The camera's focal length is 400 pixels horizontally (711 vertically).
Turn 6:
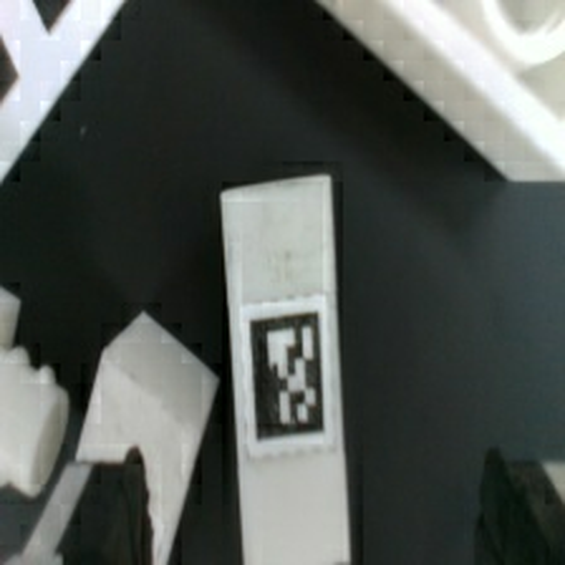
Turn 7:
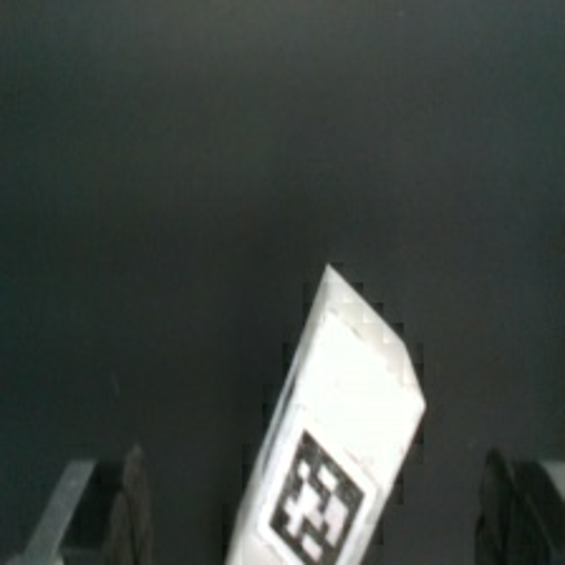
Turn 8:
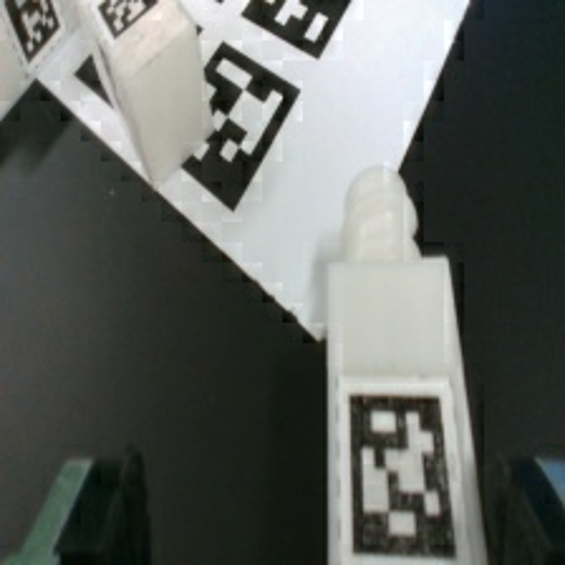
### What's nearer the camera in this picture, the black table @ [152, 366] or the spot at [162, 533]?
the spot at [162, 533]

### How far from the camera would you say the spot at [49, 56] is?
21.2 cm

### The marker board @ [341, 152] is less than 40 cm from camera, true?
yes

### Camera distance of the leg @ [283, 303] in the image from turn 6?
11.2 cm

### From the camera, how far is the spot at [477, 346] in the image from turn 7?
13.3 cm

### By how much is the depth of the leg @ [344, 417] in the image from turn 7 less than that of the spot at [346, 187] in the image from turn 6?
2.9 cm

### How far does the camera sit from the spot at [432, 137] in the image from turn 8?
16.1 cm

